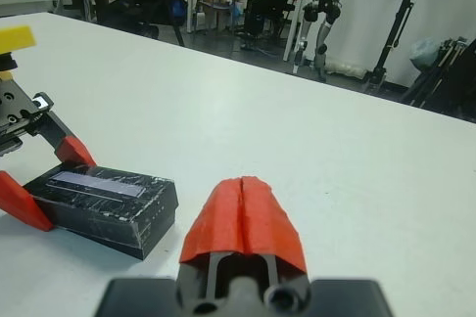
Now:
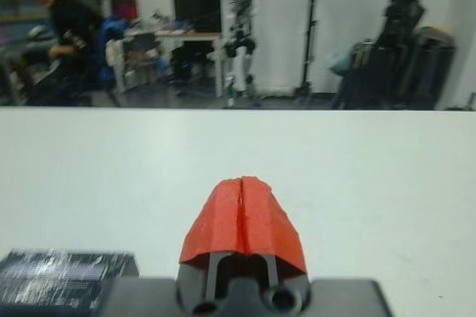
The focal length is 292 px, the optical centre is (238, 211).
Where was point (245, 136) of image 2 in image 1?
[305, 109]
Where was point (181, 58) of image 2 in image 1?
[256, 10]
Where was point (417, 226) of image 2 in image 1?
[462, 253]
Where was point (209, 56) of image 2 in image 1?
[286, 14]
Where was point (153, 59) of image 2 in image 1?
[228, 4]
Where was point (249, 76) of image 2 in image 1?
[322, 46]
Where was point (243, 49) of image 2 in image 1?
[324, 15]
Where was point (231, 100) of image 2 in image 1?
[296, 67]
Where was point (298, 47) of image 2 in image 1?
[383, 27]
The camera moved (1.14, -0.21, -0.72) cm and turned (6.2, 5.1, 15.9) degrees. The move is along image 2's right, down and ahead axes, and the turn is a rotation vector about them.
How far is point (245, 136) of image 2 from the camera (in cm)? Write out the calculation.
In image 1: (305, 109)
Lens distortion: small
Corrected for the turn = (305, 109) rotated by (-6.2, -5.1, -15.9) degrees = (252, 134)
Parallax in x = 252 - 245 = 7 px, too small to triangulate
Estimated depth ~ 53.0 cm
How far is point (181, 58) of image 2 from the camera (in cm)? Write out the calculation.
In image 1: (256, 10)
Lens distortion: small
Corrected for the turn = (256, 10) rotated by (-6.2, -5.1, -15.9) degrees = (182, 58)
Parallax in x = 182 - 181 = 1 px, too small to triangulate
Estimated depth ~ 351.0 cm
